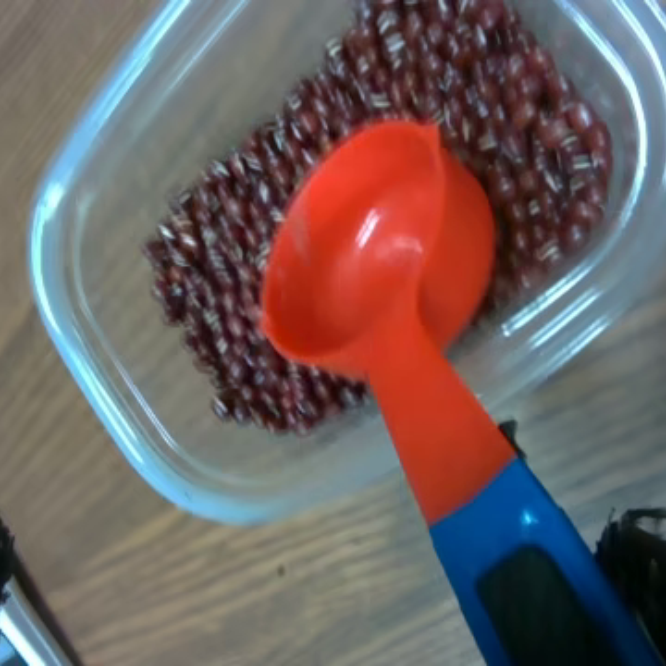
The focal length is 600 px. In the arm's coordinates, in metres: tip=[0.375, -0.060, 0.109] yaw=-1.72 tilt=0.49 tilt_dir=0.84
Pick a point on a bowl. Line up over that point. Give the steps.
Bowl: pixel (219, 56)
Where the gripper would land: (398, 441)
Offset right in the image ≈ -0.050 m
Offset up in the image ≈ 0.094 m
Image right, in the arm's axes = (cos(yaw), sin(yaw)) = (cos(-1.72), sin(-1.72)) = (-0.149, -0.989)
Image up, in the arm's axes = (-sin(yaw), cos(yaw)) = (0.989, -0.149)
Move = offset right × image right + offset up × image up = -0.050 × (-0.149, -0.989) + 0.094 × (0.989, -0.149) = (0.100, 0.035) m
Target = tip + move = (0.375, -0.060) + (0.100, 0.035) = (0.475, -0.025) m
Length of the move = √(0.100² + 0.035²) = 0.106 m
Lined up already (within 0.02 m)? 0.106 ≥ 0.02, so no
